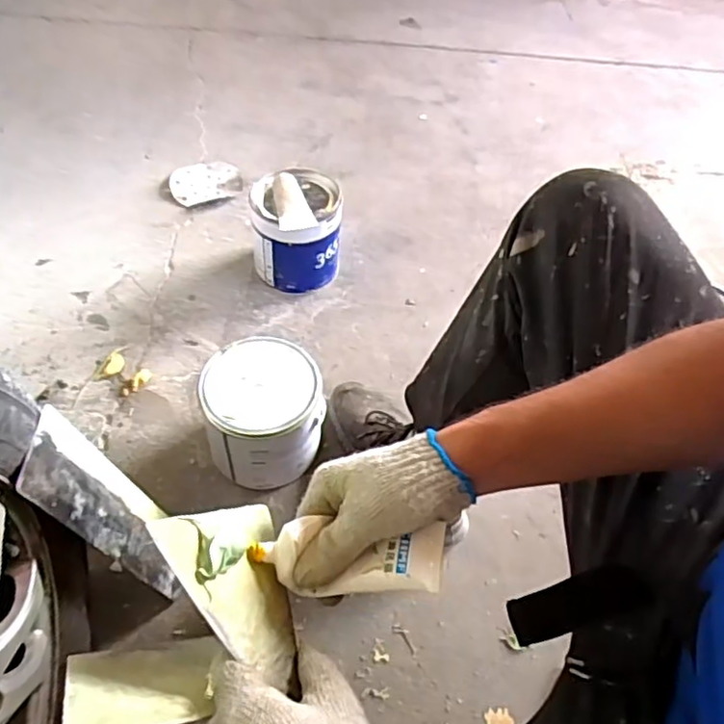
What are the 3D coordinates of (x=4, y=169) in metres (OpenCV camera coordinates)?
(-0.748, -0.402, 1.306)

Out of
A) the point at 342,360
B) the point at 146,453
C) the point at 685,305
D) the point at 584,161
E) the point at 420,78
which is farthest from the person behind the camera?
the point at 420,78

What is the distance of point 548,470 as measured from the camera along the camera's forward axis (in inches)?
15.94

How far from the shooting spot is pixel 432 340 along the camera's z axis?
1037mm

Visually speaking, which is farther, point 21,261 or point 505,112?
point 505,112

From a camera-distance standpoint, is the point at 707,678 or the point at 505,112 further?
the point at 505,112

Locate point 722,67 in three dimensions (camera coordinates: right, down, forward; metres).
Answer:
(0.980, -0.799, 1.697)

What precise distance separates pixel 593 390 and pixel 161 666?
306mm

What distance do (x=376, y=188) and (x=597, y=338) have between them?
2.804 feet

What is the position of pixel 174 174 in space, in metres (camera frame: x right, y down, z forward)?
(-0.377, -0.377, 1.259)

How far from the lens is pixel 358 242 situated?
1163 millimetres

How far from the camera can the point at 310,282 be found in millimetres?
1074

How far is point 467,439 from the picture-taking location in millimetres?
398

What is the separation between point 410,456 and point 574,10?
1973 mm

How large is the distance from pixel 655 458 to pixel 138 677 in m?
0.33

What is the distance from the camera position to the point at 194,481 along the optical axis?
0.86 metres

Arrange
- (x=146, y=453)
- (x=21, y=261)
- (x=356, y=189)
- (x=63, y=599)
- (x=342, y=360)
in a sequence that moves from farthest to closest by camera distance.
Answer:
(x=356, y=189) → (x=21, y=261) → (x=342, y=360) → (x=146, y=453) → (x=63, y=599)

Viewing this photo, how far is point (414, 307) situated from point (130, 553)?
1.978 ft

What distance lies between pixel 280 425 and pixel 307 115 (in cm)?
91.4

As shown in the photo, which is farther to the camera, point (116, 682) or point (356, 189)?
point (356, 189)

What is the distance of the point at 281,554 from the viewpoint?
39.1cm

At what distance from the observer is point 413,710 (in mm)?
708

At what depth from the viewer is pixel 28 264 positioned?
1102 millimetres
